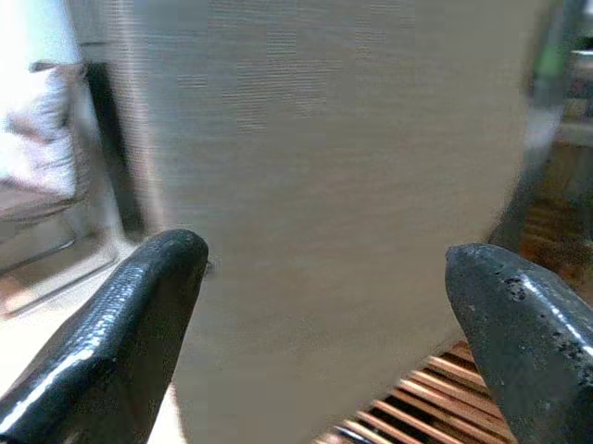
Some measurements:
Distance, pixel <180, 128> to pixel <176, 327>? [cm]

11.0 cm.

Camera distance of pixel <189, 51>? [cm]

15.8 cm.

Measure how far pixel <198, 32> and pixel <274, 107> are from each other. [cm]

4.6 cm.

